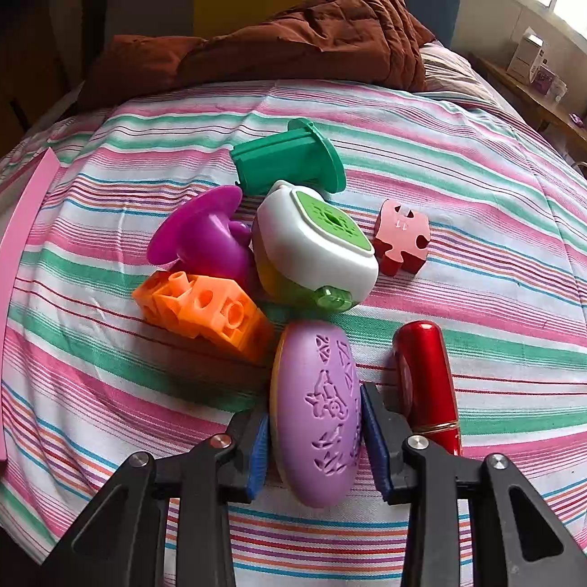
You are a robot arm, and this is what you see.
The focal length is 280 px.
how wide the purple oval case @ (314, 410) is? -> ~3.2 centimeters
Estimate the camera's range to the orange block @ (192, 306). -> ~9.5 centimeters
